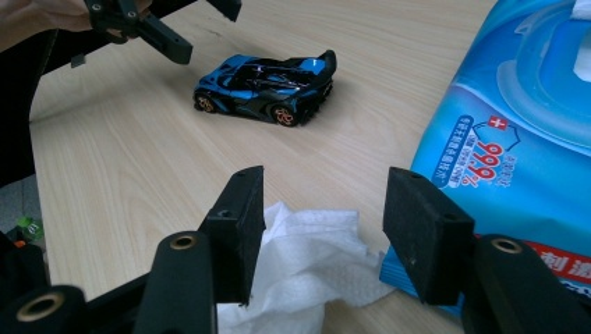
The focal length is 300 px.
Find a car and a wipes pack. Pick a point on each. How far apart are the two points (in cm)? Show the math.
Car: at (272, 91), depth ~ 25.2 cm
Wipes pack: at (503, 156), depth ~ 11.5 cm
Difference across the image ~ 11.5 cm
Depth difference = 25.2 - 11.5 = 13.7 cm
Total distance = sqrt(difference across the image**2 + depth difference**2) = sqrt(11.5**2 + 13.7**2) = 17.9 cm
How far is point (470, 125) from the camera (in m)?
0.128
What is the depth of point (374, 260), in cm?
15.4
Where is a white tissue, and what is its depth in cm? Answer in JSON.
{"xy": [317, 265], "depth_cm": 15.0}
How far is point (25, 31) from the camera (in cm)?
29.0
